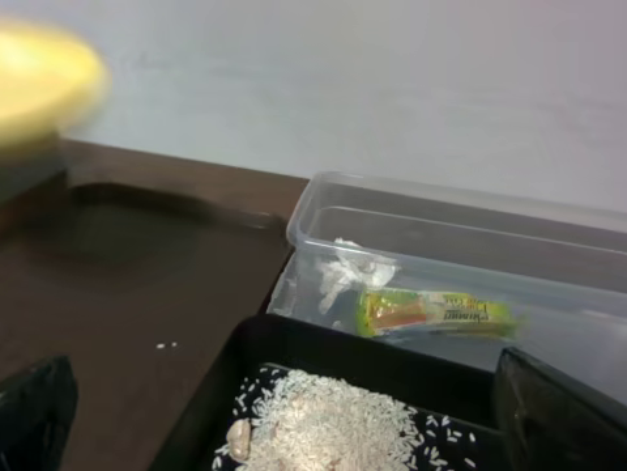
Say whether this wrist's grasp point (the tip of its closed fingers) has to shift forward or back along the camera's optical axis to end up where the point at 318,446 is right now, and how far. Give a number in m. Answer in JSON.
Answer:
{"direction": "forward", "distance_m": 0.163}

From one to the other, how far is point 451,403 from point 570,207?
1.289 ft

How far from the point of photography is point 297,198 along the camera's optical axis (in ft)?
1.87

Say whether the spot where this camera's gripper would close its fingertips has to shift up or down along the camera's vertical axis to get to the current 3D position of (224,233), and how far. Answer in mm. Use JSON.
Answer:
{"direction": "up", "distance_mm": 37}

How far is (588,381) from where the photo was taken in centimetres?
34.1

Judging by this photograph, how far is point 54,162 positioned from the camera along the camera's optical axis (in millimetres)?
565

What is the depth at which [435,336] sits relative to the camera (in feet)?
1.13

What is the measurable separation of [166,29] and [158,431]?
1.747 feet

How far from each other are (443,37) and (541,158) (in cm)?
19.3

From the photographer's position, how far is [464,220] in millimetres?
386

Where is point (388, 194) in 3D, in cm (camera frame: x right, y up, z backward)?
(6.5, 3.7, -38.3)

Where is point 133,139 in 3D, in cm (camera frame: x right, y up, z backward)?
(-29.3, 15.7, -66.6)

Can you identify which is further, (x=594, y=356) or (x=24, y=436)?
(x=594, y=356)

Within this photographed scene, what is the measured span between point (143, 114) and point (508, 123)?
519mm

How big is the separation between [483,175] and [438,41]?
18.0cm

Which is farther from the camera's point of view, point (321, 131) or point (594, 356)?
point (321, 131)

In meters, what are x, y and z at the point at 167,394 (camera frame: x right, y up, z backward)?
(-0.099, -0.107, -0.278)

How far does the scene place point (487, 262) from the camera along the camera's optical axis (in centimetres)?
40.0

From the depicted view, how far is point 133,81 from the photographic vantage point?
2.038 feet

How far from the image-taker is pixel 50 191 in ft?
1.70

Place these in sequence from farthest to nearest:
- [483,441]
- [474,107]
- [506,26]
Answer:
[474,107] > [506,26] > [483,441]

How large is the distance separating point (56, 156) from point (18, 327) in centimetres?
34.1

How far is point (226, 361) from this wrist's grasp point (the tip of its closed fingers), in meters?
0.21

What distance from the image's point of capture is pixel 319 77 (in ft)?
1.85

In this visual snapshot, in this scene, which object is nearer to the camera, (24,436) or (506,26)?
(24,436)

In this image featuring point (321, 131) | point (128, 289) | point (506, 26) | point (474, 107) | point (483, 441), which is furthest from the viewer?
point (321, 131)

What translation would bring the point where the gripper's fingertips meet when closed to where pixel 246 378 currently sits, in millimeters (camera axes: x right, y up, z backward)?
(-39, -67, -204)
